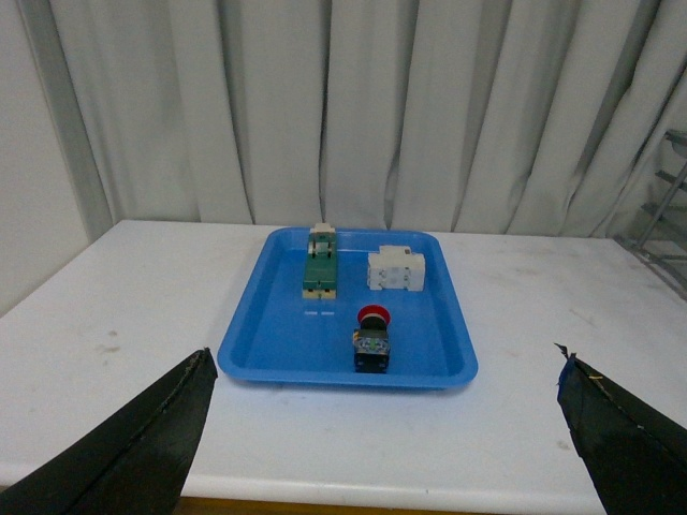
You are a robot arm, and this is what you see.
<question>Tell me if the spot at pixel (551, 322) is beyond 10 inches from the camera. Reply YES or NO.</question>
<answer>YES</answer>
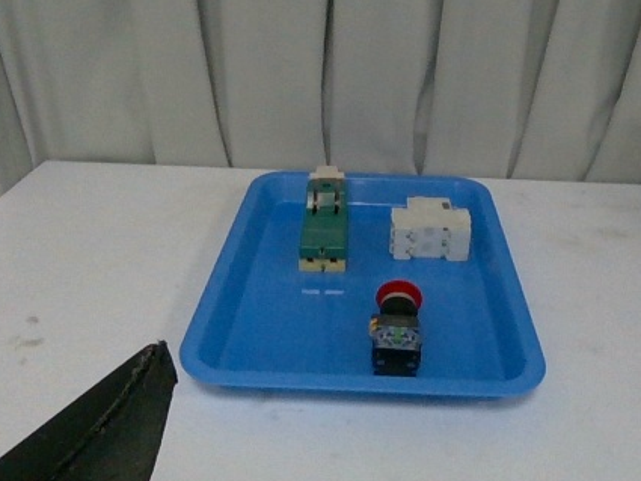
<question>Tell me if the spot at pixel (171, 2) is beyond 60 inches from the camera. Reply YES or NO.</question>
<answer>NO</answer>
